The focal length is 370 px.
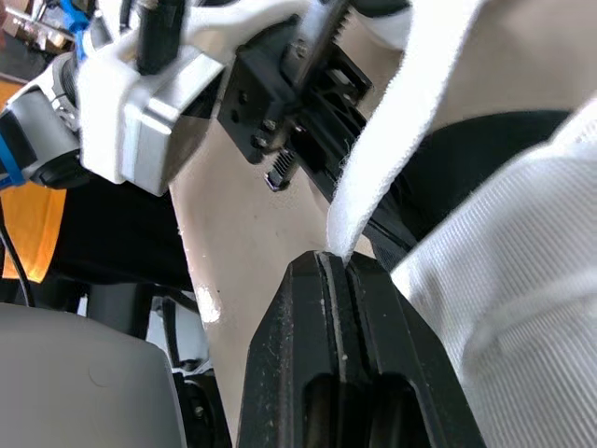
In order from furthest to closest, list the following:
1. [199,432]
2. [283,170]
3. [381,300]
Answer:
[199,432] → [283,170] → [381,300]

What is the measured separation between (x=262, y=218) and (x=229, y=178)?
0.174ft

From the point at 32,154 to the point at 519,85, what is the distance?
290mm

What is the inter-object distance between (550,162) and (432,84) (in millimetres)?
49

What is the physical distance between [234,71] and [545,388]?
133 millimetres

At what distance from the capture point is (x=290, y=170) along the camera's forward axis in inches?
7.53

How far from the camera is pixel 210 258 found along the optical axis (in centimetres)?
26.8

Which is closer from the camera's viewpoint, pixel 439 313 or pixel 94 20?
pixel 439 313

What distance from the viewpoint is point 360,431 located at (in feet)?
0.199

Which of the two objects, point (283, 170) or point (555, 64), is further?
point (283, 170)

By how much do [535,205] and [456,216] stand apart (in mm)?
20

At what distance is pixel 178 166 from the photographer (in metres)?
0.131

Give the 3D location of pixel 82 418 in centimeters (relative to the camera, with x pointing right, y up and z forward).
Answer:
(-12.0, -10.5, 20.0)

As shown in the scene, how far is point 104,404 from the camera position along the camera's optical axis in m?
0.213

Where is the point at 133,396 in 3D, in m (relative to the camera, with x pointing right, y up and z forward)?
(-0.105, -0.106, 0.230)

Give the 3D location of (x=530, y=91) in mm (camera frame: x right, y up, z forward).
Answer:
(93, 56, 149)

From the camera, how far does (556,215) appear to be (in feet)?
0.306

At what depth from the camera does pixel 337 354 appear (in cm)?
6.0

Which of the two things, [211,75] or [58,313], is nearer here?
[211,75]

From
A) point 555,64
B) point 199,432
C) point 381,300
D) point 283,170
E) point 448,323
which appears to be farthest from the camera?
point 199,432

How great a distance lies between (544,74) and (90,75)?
0.163 meters

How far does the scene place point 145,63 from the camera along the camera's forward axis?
0.099 m

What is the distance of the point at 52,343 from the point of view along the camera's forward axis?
211 millimetres
